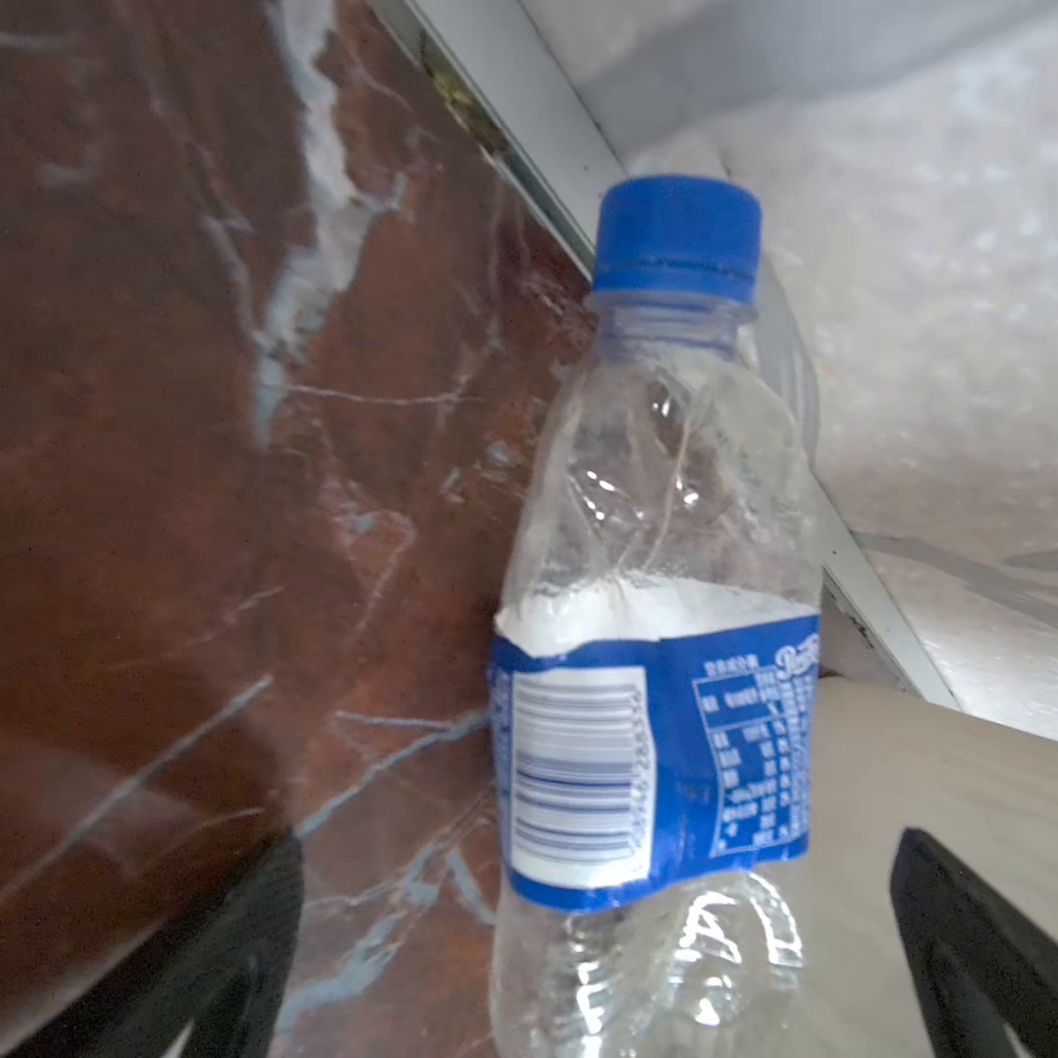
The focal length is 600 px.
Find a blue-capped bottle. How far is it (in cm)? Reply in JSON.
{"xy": [659, 619], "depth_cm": 9.0}
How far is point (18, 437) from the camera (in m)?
0.069
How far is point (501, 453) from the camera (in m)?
0.113
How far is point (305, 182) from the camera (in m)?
0.084
